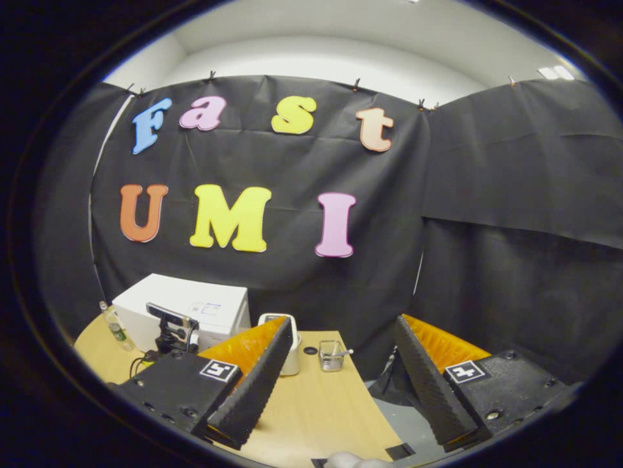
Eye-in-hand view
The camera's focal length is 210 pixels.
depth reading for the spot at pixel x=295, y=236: 87.5 cm
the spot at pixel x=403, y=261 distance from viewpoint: 90.3 cm
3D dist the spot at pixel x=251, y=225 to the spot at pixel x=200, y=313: 48.2 cm
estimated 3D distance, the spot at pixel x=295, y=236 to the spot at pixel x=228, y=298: 40.4 cm
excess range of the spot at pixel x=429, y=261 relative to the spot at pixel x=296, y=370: 29.4 cm
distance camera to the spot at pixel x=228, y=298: 60.5 cm
